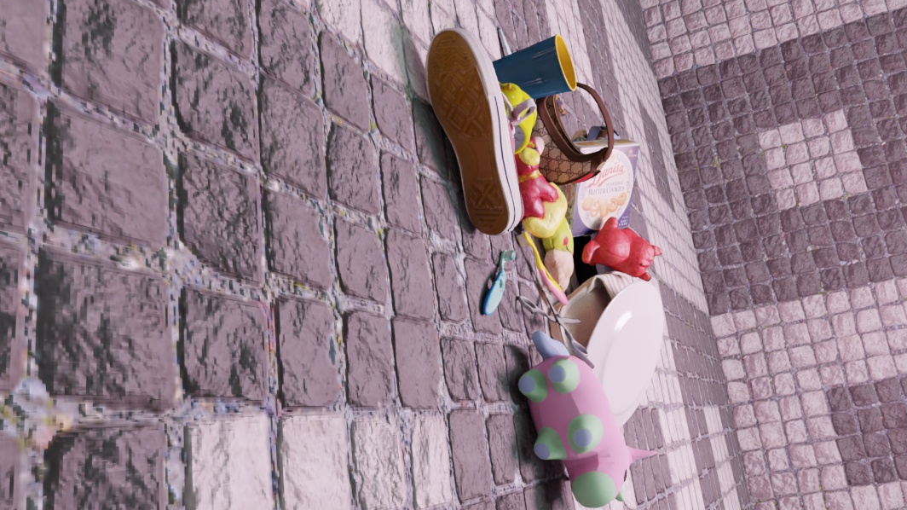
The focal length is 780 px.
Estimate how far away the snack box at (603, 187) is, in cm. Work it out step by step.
Opposite edges: (599, 139), (593, 232)
True size parallel to the image plane ≈ 14.8 cm
Size in pixels = √((599 − 593)² + (232 − 139)²) = 93 px
Depth = focal length × true size ÷ size in pixels = 780 × 14.8 ÷ 93 = 124.1 cm
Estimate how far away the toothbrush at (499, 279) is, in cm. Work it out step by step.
Opposite edges: (511, 250), (485, 315)
True size parallel to the image plane ≈ 8.3 cm
Size in pixels = √((511 − 485)² + (315 − 250)²) = 70 px
Depth = focal length × true size ÷ size in pixels = 780 × 8.3 ÷ 70 = 92.5 cm
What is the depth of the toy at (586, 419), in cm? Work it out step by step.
Opposite edges: (533, 333), (620, 501)
True size parallel to the image plane ≈ 22.9 cm
Size in pixels = √((620 − 533)² + (501 − 333)²) = 189 px
Depth = focal length × true size ÷ size in pixels = 780 × 22.9 ÷ 189 = 94.5 cm
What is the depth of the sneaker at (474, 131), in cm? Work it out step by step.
Opposite edges: (445, 29), (507, 232)
True size parallel to the image plane ≈ 24.4 cm
Size in pixels = √((507 − 445)² + (232 − 29)²) = 212 px
Depth = focal length × true size ÷ size in pixels = 780 × 24.4 ÷ 212 = 89.8 cm
